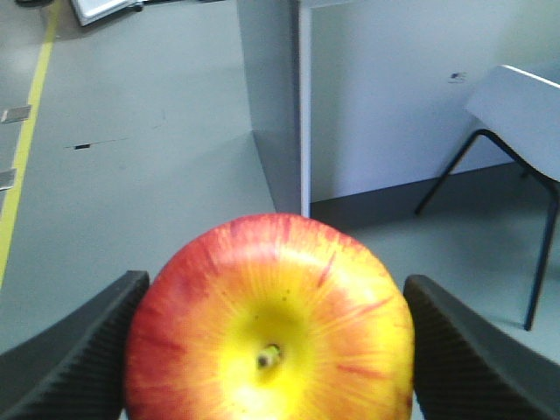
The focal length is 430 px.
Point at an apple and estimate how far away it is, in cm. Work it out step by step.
Pixel: (275, 319)
Edges: (134, 316), (410, 316)
Size in pixels = 410 - 134 = 276 px
Physical size ≈ 6.6 cm
Depth = focal length * physical size / size in pixels = 430 * 6.6 / 276 = 10.3 cm
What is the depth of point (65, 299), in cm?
140.1
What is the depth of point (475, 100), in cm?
114.9
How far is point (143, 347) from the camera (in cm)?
9.8
